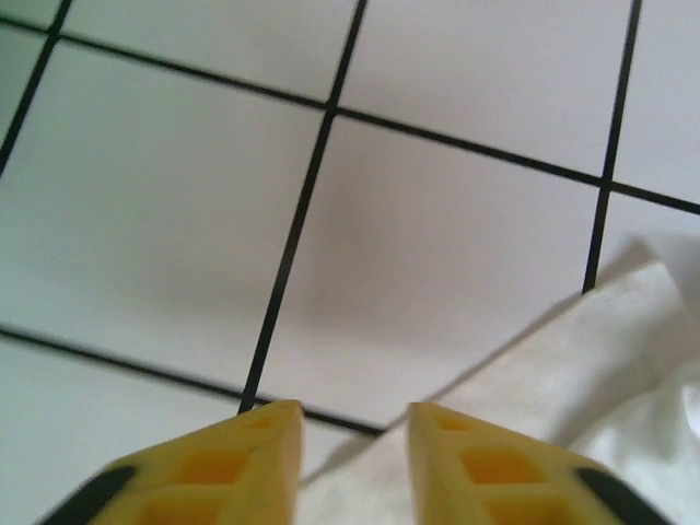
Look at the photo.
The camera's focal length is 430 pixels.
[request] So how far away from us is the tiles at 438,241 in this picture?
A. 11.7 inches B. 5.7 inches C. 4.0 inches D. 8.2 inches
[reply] B. 5.7 inches
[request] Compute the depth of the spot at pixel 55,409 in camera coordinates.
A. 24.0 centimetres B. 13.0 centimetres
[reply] B. 13.0 centimetres
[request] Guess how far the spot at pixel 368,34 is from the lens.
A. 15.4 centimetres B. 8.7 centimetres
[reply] A. 15.4 centimetres
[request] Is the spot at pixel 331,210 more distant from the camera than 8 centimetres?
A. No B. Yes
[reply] B. Yes
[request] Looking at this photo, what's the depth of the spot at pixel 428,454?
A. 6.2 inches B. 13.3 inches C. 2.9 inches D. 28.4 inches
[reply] C. 2.9 inches
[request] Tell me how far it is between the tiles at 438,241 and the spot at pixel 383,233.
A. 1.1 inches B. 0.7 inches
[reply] B. 0.7 inches
